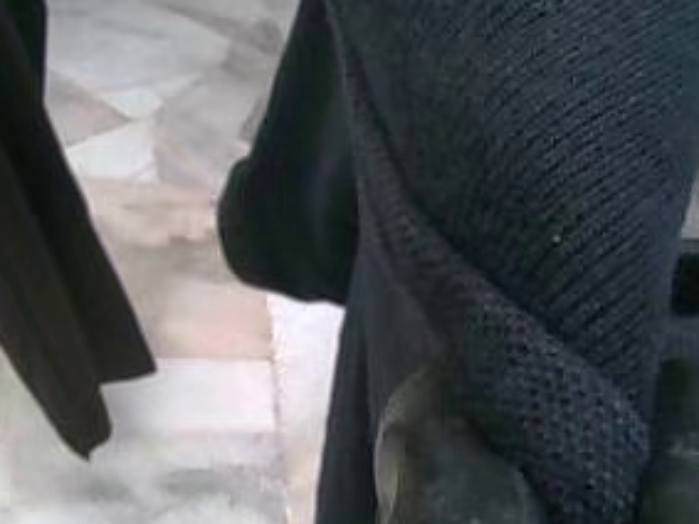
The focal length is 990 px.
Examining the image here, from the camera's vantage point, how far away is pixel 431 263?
0.255 ft

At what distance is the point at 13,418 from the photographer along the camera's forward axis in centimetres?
112.2

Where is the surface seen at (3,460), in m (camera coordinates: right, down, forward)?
(-0.364, 0.213, 1.079)

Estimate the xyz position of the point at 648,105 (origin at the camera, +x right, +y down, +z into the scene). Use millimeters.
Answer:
(23, -12, 76)

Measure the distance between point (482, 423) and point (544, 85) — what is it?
0.086 ft

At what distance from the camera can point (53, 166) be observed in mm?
841

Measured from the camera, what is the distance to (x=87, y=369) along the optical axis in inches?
36.00

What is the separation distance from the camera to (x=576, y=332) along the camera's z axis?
7.1 centimetres

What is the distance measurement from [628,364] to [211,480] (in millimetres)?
1006

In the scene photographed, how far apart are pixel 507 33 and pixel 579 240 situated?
0.017 meters

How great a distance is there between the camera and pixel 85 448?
952 millimetres

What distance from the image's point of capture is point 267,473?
1.040m

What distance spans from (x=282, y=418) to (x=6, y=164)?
0.431m

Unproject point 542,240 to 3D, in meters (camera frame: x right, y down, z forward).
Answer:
(0.014, -0.002, 0.073)

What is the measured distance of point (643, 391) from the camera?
72 mm

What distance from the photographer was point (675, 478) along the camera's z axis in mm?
65
